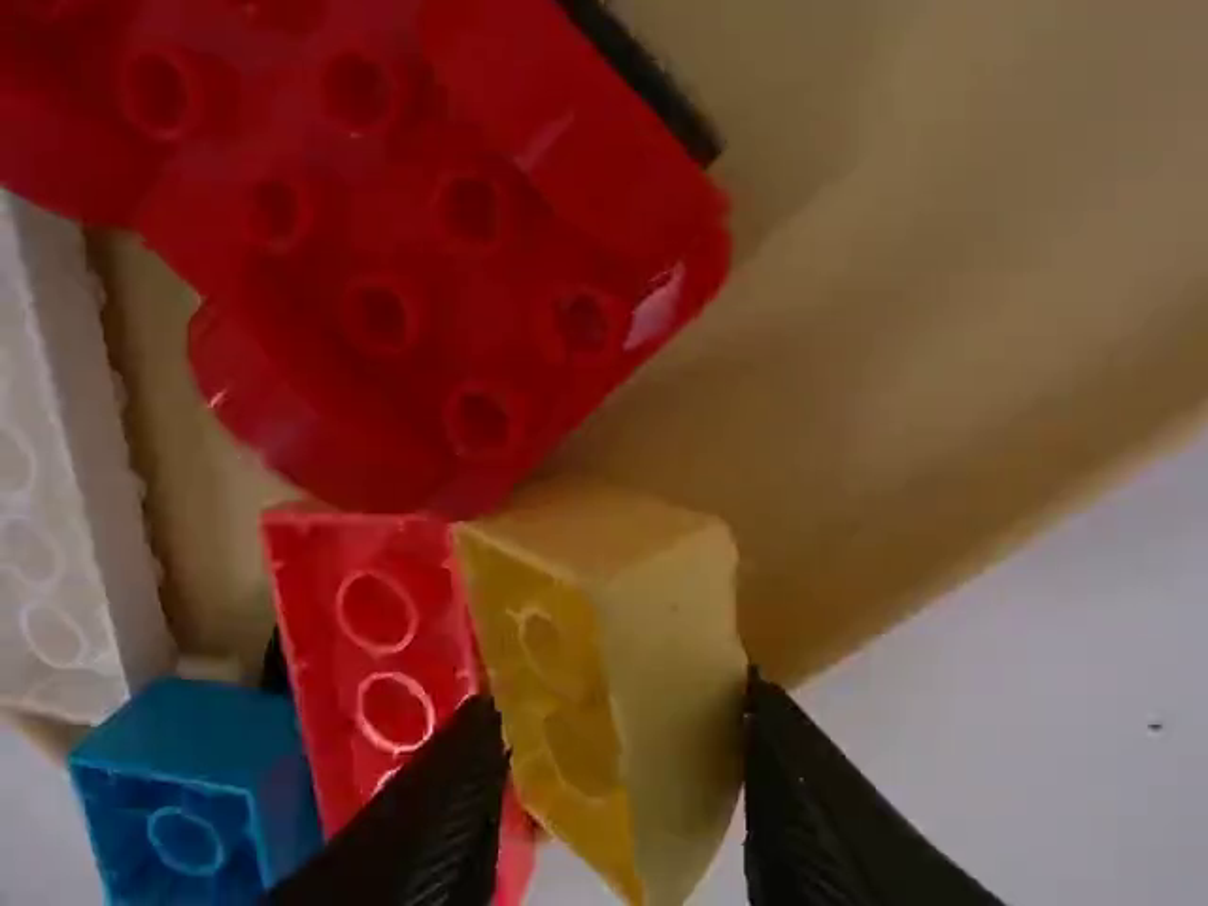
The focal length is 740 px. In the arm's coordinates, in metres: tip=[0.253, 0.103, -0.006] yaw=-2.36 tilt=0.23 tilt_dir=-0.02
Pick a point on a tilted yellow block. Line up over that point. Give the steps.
Tilted yellow block: at (680, 680)
Where the gripper would land: (623, 727)
Gap right in the picture ≈ 0.008 m
Gap up in the picture ≈ 0.013 m
Picture right, in the arm's axes = (cos(yaw), sin(yaw)) = (cos(-2.36), sin(-2.36)) = (-0.710, -0.704)
Picture up, in the arm's axes = (-sin(yaw), cos(yaw)) = (0.704, -0.710)
Move = gap right × picture right + gap up × picture up = 0.008 × (-0.710, -0.704) + 0.013 × (0.704, -0.710) = (0.003, -0.015) m
New position = tip + move = (0.253, 0.103) + (0.003, -0.015) = (0.256, 0.088) m
Length of the move = √(0.003² + (-0.015)²) = 0.015 m
Lined up before the move (within 0.02 m)? 0.015 < 0.02, so yes
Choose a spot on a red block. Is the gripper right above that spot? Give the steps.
Red block: at (376, 659)
Where the gripper would land: (623, 727)
Gap right in the picture ≈ -0.034 m
Gap up in the picture ≈ 0.006 m
Picture right, in the arm's axes = (cos(yaw), sin(yaw)) = (cos(-2.36), sin(-2.36)) = (-0.710, -0.704)
Picture up, in the arm's axes = (-sin(yaw), cos(yaw)) = (0.704, -0.710)
Move = gap right × picture right + gap up × picture up = -0.034 × (-0.710, -0.704) + 0.006 × (0.704, -0.710) = (0.028, 0.020) m
New position = tip + move = (0.253, 0.103) + (0.028, 0.020) = (0.281, 0.123) m
Length of the move = √(0.028² + 0.020²) = 0.034 m
Lined up (within 0.02 m)? 0.034 ≥ 0.02, so no
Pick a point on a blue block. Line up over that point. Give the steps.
Blue block: at (189, 776)
Where the gripper would land: (623, 727)
Gap right in the picture ≈ -0.061 m
Gap up in the picture ≈ -0.012 m
Picture right, in the arm's axes = (cos(yaw), sin(yaw)) = (cos(-2.36), sin(-2.36)) = (-0.710, -0.704)
Picture up, in the arm's axes = (-sin(yaw), cos(yaw)) = (0.704, -0.710)
Move = gap right × picture right + gap up × picture up = -0.061 × (-0.710, -0.704) + (-0.012) × (0.704, -0.710) = (0.035, 0.051) m
New position = tip + move = (0.253, 0.103) + (0.035, 0.051) = (0.288, 0.154) m
Length of the move = √(0.035² + 0.051²) = 0.062 m
Lined up before the move (within 0.02 m)? 0.062 ≥ 0.02, so no
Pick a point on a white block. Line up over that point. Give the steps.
White block: at (57, 548)
Where the gripper would land: (623, 727)
Gap right in the picture ≈ -0.091 m
Gap up in the picture ≈ 0.015 m
Picture right, in the arm's axes = (cos(yaw), sin(yaw)) = (cos(-2.36), sin(-2.36)) = (-0.710, -0.704)
Picture up, in the arm's axes = (-sin(yaw), cos(yaw)) = (0.704, -0.710)
Move = gap right × picture right + gap up × picture up = -0.091 × (-0.710, -0.704) + 0.015 × (0.704, -0.710) = (0.075, 0.053) m
New position = tip + move = (0.253, 0.103) + (0.075, 0.053) = (0.328, 0.156) m
Length of the move = √(0.075² + 0.053²) = 0.092 m
Lined up before the move (within 0.02 m)? 0.092 ≥ 0.02, so no
